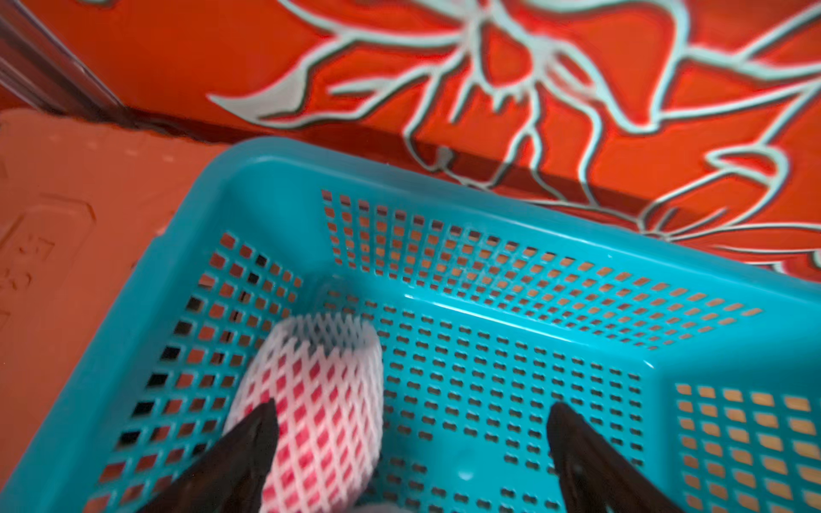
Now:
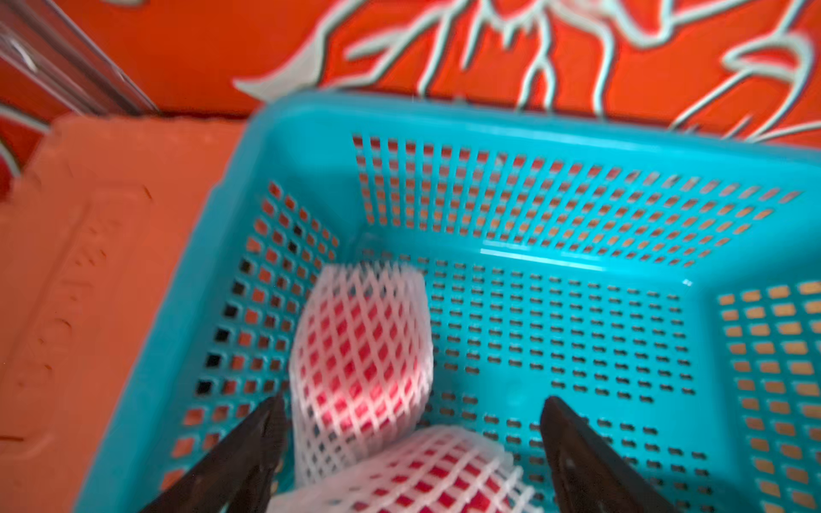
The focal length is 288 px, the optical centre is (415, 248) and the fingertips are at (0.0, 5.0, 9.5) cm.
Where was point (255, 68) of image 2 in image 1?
[231, 87]
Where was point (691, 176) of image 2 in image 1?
[662, 281]
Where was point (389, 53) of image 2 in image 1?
[375, 97]
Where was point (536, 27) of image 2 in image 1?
[526, 98]
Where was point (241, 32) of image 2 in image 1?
[216, 50]
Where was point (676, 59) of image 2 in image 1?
[662, 149]
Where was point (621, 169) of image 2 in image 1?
[595, 264]
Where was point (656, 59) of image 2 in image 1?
[642, 146]
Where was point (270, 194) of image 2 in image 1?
[221, 246]
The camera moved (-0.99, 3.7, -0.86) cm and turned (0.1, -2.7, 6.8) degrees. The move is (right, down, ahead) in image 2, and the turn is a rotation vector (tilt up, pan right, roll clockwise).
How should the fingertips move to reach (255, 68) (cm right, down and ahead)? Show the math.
Match in image 1: (231, 87)
Lens distortion: small
Corrected for the turn = (231, 87) rotated by (-0.1, 2.7, -6.8) degrees = (233, 114)
Shift in y = 114 - 68 = 46 px
Pixels from centre = 114 - 248 = -134 px
Depth = (focal length × move down - pixels from centre × move ahead) / shift = (288 × 3.7 - (-134) × (-0.86)) / 46 = (1065.6 - 115.24) / 46 = 950.36 / 46 = 20.7 cm
Right of the camera ≈ -11.5 cm
Down from the camera ≈ -12.1 cm
From the fingertips = (right, down, depth) - fingertips = (-11.5, -12.1, 20.7) - (0.0, 5.0, 9.5) = (-11.5, -17.1, 11.2) cm
If I closed now, would that point be between the fingertips? no
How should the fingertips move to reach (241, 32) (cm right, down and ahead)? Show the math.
Match in image 1: (216, 50)
Lens distortion: small
Corrected for the turn = (216, 50) rotated by (-0.1, 2.7, -6.8) degrees = (215, 80)
Shift in y = 80 - 32 = 48 px
Pixels from centre = 80 - 248 = -168 px
Depth = (focal length × move down - pixels from centre × move ahead) / shift = (288 × 3.7 - (-168) × (-0.86)) / 48 = (1065.6 - 144.48) / 48 = 921.12 / 48 = 19.2 cm
Right of the camera ≈ -11.6 cm
Down from the camera ≈ -13.5 cm
From the fingertips = (right, down, depth) - fingertips = (-11.6, -13.5, 19.2) - (0.0, 5.0, 9.5) = (-11.6, -18.5, 9.7) cm
If I closed now, would that point be between the fingertips? no
